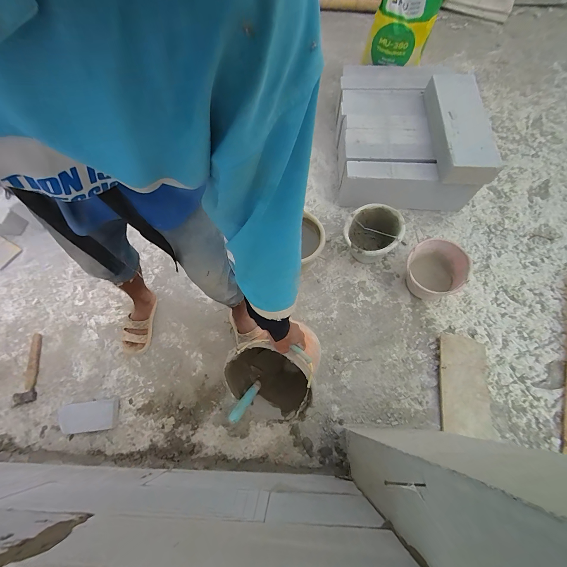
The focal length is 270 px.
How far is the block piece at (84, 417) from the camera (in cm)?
98.8
